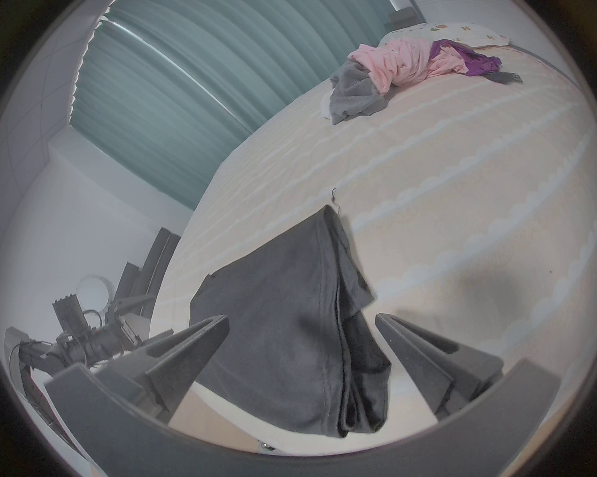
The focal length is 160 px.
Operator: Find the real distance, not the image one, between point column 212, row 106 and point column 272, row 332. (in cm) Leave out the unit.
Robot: 180.5
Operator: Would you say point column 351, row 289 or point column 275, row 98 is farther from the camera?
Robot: point column 275, row 98
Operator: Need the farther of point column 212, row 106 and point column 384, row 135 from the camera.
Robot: point column 212, row 106
